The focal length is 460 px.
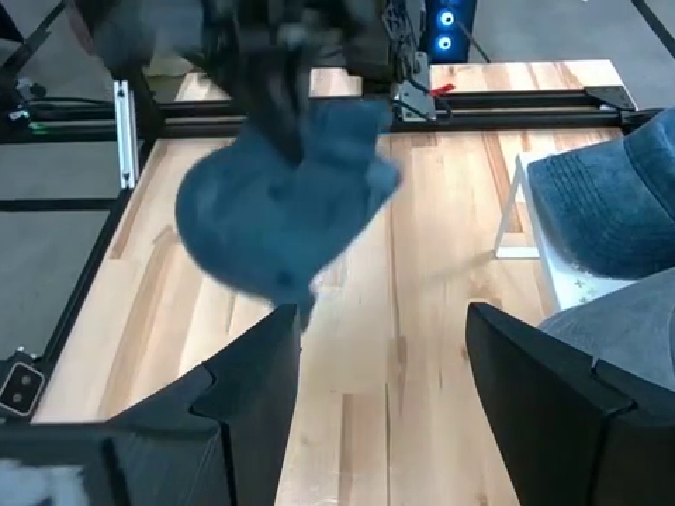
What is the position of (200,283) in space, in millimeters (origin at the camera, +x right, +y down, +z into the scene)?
(-168, 37, 565)

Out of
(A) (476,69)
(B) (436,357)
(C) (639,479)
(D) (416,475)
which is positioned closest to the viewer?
(C) (639,479)

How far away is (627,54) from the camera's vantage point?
227.8 cm

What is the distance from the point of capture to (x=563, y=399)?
0.220 ft

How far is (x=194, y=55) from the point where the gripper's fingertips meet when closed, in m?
0.183

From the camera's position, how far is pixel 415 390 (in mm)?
463

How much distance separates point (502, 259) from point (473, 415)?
199 mm

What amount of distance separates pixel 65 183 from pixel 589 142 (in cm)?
205.4

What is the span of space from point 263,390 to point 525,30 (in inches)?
115.78

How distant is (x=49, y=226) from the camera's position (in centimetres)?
184.3

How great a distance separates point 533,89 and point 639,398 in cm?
80.0

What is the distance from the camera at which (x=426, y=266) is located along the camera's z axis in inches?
21.82

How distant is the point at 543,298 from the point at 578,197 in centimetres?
20.0

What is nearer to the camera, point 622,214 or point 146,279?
point 622,214

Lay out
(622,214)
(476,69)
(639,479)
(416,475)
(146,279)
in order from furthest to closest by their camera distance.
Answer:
(476,69)
(146,279)
(416,475)
(622,214)
(639,479)

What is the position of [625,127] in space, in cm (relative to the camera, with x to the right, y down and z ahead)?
(43.2, -18.9, 66.6)

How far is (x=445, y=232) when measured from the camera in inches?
22.98

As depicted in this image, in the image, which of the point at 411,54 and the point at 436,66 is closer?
the point at 411,54

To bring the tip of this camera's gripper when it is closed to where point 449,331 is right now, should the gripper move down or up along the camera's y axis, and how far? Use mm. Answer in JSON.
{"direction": "down", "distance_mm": 68}

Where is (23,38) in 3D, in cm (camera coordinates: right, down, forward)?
(-193.6, -132.2, 283.4)

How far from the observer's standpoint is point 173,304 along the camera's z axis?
549 millimetres

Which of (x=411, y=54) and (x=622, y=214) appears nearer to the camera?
(x=622, y=214)

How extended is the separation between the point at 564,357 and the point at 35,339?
1.804m

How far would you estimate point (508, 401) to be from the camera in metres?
0.085

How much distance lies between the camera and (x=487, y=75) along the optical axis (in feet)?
2.563

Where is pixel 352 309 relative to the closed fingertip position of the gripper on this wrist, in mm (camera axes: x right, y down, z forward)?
(4, 48, 418)

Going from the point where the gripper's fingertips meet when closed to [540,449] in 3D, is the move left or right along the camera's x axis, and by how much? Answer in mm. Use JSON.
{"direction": "right", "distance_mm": 20}
